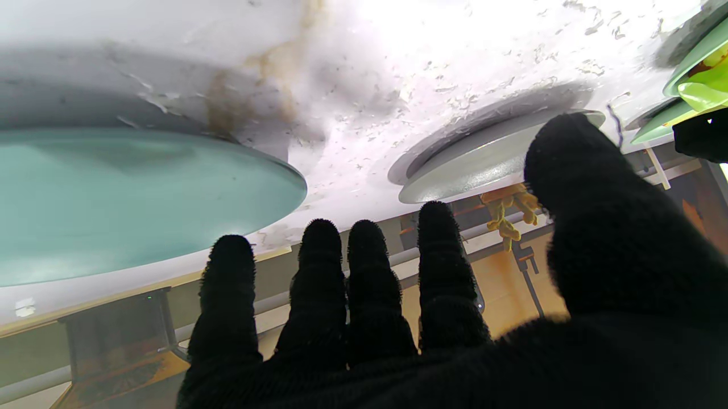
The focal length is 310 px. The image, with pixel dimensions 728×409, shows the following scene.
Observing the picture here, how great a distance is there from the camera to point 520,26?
0.127 meters

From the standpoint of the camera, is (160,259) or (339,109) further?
(160,259)

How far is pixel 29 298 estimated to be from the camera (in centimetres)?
28.9

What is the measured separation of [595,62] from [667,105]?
24.8 centimetres

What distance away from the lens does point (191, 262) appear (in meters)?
0.347

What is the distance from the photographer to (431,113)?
17.7 centimetres

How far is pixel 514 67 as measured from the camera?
0.156m

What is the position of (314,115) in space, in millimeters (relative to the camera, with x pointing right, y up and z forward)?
(-23, 41, 143)

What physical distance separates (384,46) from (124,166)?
0.366ft

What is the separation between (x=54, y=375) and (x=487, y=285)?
0.683 m

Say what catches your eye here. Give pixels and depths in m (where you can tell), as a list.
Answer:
- teal plate (114,193): 0.140 m
- grey plate (483,159)

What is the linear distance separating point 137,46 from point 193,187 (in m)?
0.088

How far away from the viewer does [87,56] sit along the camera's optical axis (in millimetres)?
82

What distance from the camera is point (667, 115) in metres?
0.342

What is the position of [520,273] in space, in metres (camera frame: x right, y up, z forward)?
(0.315, -0.144, 0.635)

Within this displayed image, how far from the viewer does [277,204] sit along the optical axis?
0.627ft

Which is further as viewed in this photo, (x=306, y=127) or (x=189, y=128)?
(x=306, y=127)

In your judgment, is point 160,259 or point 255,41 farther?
point 160,259
